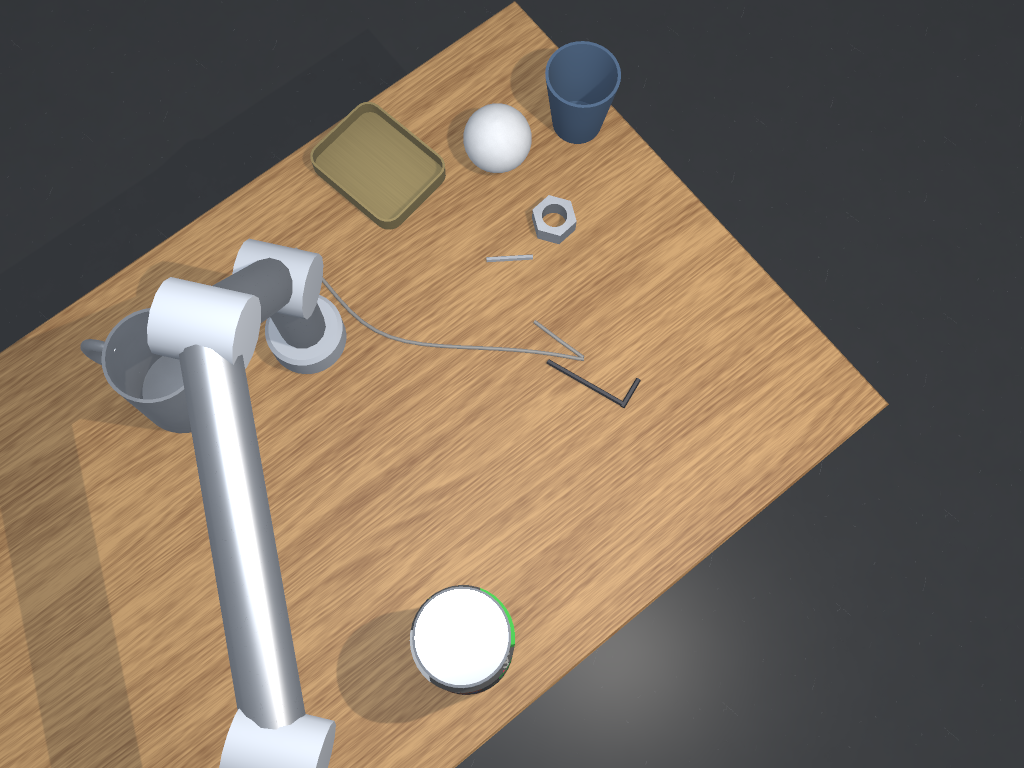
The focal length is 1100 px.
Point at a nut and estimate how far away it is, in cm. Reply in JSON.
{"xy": [557, 208], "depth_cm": 107.9}
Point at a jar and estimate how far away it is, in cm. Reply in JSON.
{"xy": [462, 639], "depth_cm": 83.1}
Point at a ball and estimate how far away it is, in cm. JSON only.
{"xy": [497, 138], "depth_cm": 104.2}
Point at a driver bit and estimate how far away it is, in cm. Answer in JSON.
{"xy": [509, 258], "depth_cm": 107.0}
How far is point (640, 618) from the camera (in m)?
1.67
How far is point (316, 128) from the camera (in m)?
1.90
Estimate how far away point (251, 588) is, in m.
0.71
